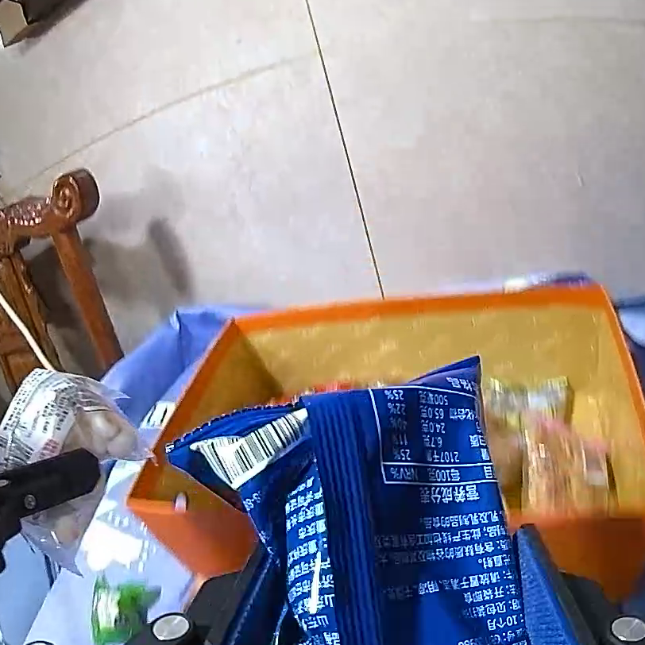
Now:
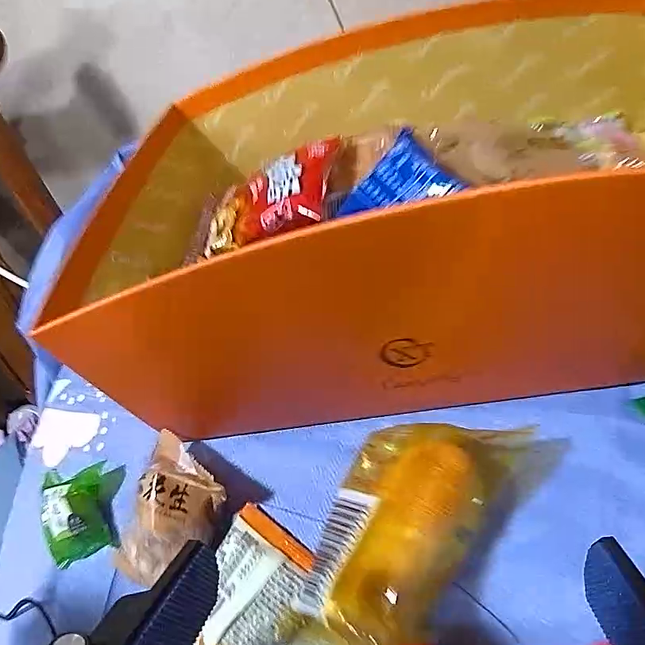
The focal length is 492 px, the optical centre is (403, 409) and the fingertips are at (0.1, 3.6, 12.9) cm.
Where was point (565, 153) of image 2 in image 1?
[503, 437]
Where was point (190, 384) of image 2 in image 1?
[226, 557]
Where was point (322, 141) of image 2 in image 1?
[340, 384]
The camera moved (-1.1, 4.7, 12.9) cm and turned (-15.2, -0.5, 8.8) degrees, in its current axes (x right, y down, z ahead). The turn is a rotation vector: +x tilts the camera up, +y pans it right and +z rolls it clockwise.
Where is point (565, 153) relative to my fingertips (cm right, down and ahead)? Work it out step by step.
Match in image 1: (503, 437)
Lens distortion: too large to triangulate
Depth ≈ 22.2 cm
Right of the camera ≈ 8.5 cm
Down from the camera ≈ -13.4 cm
Offset = (right, down, depth) - fingertips = (8.5, -13.4, 22.2) - (0.1, 3.6, 12.9) = (8.4, -17.0, 9.3) cm
Between the fingers? no
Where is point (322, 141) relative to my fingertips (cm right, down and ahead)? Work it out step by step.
Match in image 1: (340, 384)
Lens distortion: too large to triangulate
Depth ≈ 28.0 cm
Right of the camera ≈ -5.2 cm
Down from the camera ≈ -17.3 cm
Offset = (right, down, depth) - fingertips = (-5.2, -17.3, 28.0) - (0.1, 3.6, 12.9) = (-5.3, -20.9, 15.1) cm
Between the fingers? no
